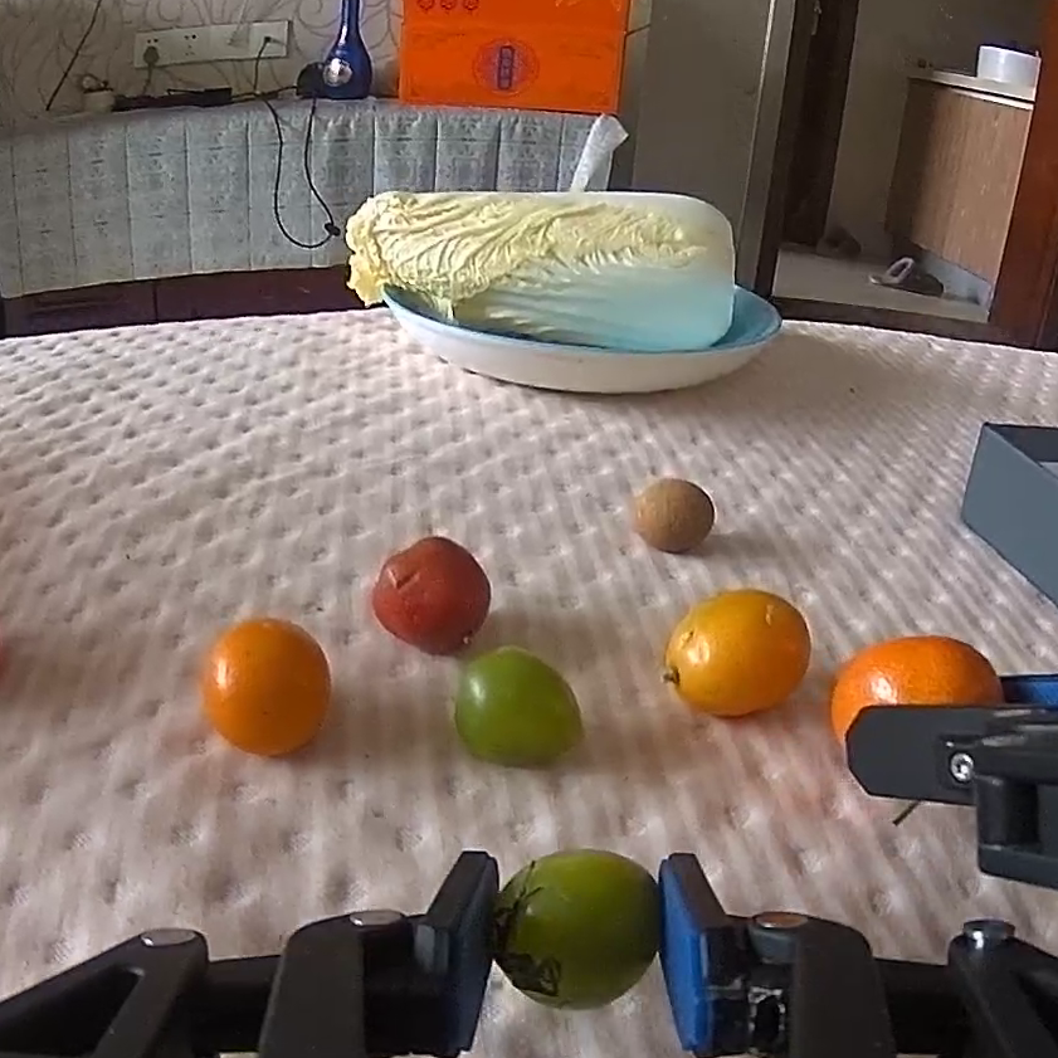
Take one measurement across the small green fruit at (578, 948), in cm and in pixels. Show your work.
Physical size ≈ 2.4 cm
Edge pixels: (578, 851), (578, 1009)
Size in pixels = 1009 - 851 = 158 px
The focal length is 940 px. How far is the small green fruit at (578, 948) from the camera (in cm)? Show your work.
Depth = focal length * physical size / size in pixels = 940 * 2.4 / 158 = 14.3 cm
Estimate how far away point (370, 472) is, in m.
0.340
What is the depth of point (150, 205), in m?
1.451
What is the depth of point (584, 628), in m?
0.270
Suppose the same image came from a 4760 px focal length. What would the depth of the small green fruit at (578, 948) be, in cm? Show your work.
Depth = focal length * physical size / size in pixels = 4760 * 2.4 / 158 = 72.3 cm
